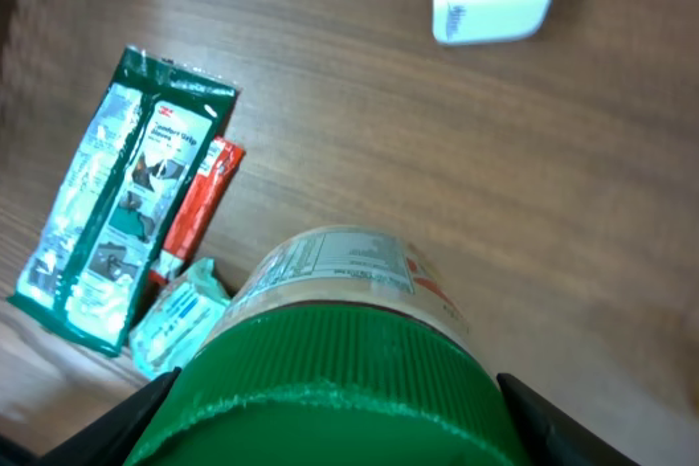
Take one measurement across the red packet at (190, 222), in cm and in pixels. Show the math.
Real span ≈ 15.2 cm
Edges: (159, 284), (230, 143)
Span in the image = √((230 − 159)² + (284 − 143)²) = 158 px
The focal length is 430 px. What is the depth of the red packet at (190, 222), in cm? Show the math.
Distance from the camera = focal length × real span / span in the image = 430 × 15.2 / 158 = 41.4 cm
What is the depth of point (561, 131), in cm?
36.3
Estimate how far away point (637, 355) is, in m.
0.34
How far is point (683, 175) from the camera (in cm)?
34.4
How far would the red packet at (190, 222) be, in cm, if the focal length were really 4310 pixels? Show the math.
Distance from the camera = focal length × real span / span in the image = 4310 × 15.2 / 158 = 414.6 cm
